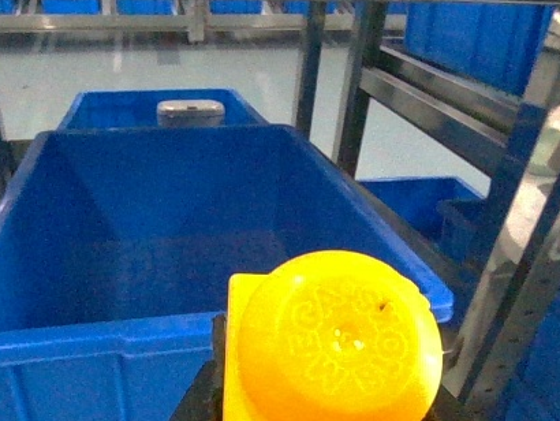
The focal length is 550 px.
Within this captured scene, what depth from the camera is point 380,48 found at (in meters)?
1.15

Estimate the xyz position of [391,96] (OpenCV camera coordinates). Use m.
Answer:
(0.205, -0.211, 1.052)

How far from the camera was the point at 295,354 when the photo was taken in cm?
6.8

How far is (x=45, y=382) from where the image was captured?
1.145 ft

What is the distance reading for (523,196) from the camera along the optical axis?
571 mm

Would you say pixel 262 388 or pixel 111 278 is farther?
pixel 111 278

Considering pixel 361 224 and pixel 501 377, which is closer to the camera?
pixel 361 224

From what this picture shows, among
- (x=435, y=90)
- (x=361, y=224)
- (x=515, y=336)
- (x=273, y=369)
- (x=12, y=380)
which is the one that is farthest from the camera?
(x=435, y=90)

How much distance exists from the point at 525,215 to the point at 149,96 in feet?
2.76

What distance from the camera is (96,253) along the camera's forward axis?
2.544 ft

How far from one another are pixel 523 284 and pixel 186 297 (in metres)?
0.41

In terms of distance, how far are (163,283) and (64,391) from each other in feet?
1.20

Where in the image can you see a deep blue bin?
[81, 330]

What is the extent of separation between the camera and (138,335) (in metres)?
0.34

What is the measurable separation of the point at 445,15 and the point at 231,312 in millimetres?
1161

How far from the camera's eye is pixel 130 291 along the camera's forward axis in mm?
701

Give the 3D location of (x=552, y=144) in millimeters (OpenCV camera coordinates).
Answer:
(263, -64, 548)

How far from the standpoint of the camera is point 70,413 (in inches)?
14.40

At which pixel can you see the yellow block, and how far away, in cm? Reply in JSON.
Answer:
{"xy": [336, 372], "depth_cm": 6.7}
